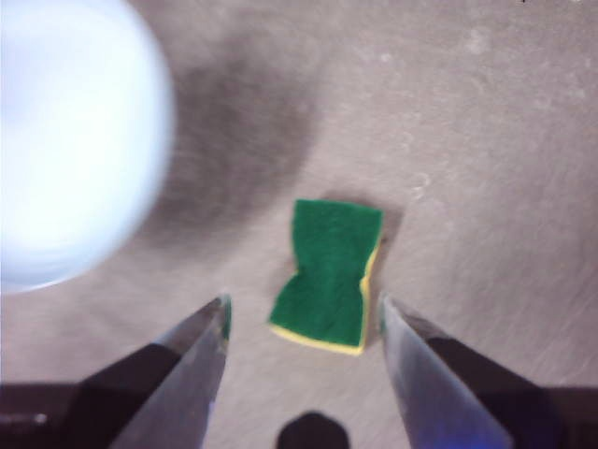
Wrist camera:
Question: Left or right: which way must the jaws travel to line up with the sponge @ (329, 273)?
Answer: Aligning the TCP with the sponge @ (329, 273) requires a shift to the right.

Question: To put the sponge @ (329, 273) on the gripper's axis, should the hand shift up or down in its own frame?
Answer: For pointing at the sponge @ (329, 273), the required vertical shift in gripper coordinates is down.

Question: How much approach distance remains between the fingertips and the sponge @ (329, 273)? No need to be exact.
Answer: Measured along the approach axis, the fingertips are short of the sponge @ (329, 273) by 6 inches.

